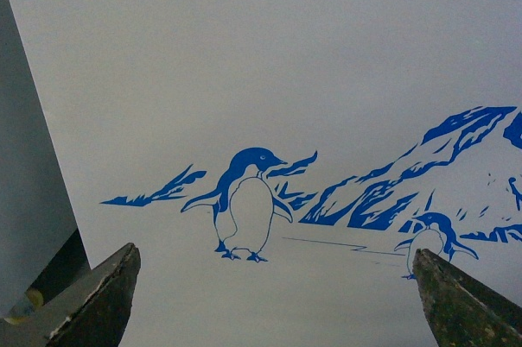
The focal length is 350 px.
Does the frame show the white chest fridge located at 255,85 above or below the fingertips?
Above

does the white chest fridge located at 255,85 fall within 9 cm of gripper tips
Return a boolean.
False

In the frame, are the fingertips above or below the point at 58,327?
Above

